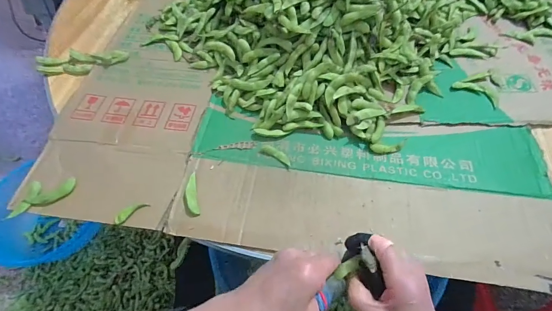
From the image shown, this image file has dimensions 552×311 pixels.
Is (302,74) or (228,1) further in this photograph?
(228,1)

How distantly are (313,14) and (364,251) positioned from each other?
13.50 inches

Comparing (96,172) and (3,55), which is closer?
(96,172)

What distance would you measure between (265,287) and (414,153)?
0.290 m

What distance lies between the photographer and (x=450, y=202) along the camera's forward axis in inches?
15.79

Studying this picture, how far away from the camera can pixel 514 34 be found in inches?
22.20

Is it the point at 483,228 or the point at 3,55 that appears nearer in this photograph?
the point at 483,228

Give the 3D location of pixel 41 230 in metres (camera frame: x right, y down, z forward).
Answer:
(-0.898, 0.286, 1.180)

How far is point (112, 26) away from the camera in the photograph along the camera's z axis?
2.054 ft

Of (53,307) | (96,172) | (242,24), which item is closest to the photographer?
(96,172)

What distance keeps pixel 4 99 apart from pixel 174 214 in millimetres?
1735

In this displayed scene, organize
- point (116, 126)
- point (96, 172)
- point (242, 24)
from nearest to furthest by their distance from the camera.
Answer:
1. point (96, 172)
2. point (116, 126)
3. point (242, 24)

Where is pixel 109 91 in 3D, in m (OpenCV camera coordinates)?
(-0.282, -0.108, 0.520)

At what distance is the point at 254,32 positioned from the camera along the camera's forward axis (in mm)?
505

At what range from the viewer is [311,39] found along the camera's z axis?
46.1 cm

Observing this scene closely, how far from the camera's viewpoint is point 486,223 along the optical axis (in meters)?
0.390

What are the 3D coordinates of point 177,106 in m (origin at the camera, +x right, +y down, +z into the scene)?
(-0.159, -0.079, 0.498)

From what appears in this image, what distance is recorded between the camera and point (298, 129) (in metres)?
0.465

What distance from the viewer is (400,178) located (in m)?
0.421

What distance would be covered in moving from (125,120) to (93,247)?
837 millimetres

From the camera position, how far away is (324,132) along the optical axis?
46.2 centimetres

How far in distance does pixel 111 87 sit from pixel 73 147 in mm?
129

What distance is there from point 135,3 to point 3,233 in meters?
1.021
